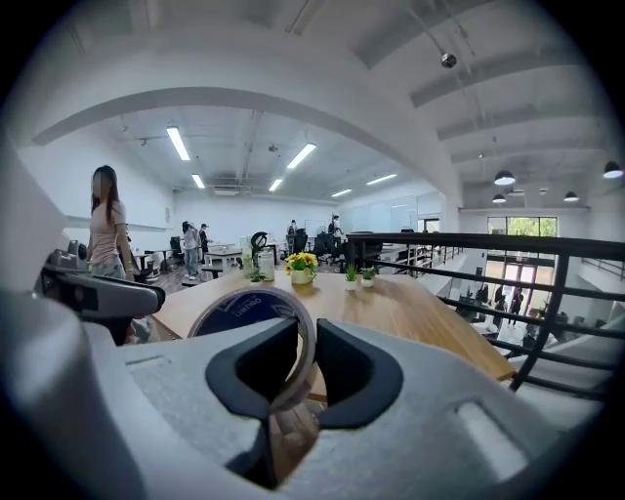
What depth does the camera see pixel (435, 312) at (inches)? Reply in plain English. The estimated depth of pixel (435, 312) from the camera is 15.8 inches.
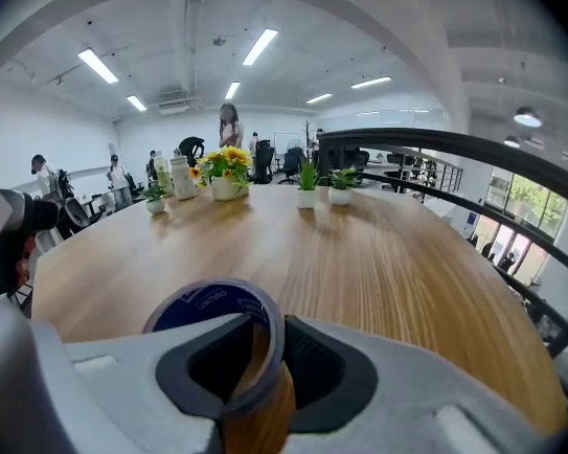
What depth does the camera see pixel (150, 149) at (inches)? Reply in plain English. The estimated depth of pixel (150, 149) from the camera is 140.6 inches.
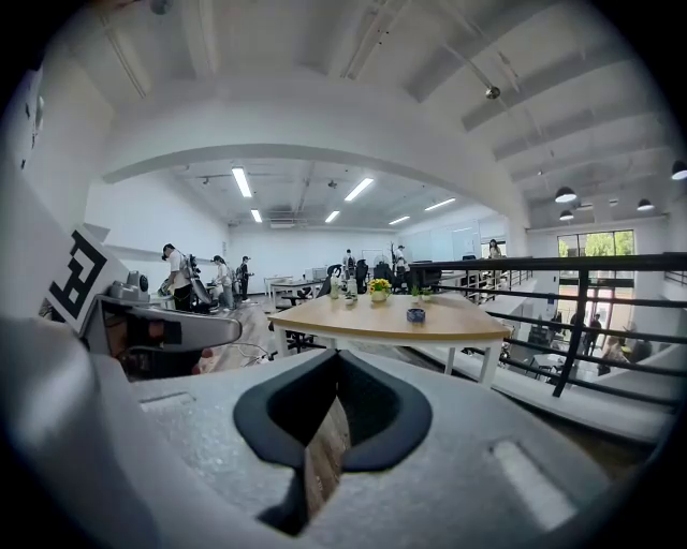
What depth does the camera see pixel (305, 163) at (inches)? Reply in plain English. The estimated depth of pixel (305, 163) from the camera is 126.3 inches.
